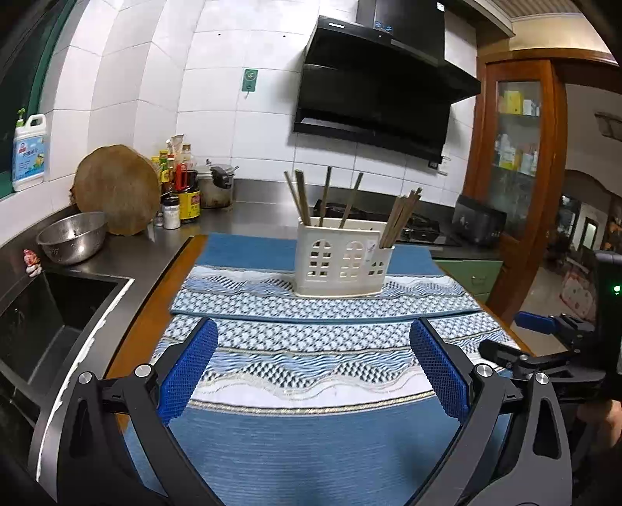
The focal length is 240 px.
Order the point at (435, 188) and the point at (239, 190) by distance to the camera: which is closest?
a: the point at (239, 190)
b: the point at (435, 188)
a: the point at (239, 190)

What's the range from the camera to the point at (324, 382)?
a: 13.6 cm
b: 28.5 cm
b: 28.5 cm

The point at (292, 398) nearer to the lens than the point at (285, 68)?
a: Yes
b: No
a: Yes

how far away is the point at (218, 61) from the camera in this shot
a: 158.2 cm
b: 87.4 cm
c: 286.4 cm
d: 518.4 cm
b: 87.4 cm

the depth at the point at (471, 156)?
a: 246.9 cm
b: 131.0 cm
b: 131.0 cm

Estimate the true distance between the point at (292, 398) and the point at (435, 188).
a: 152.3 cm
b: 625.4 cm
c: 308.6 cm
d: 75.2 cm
a: 152.3 cm

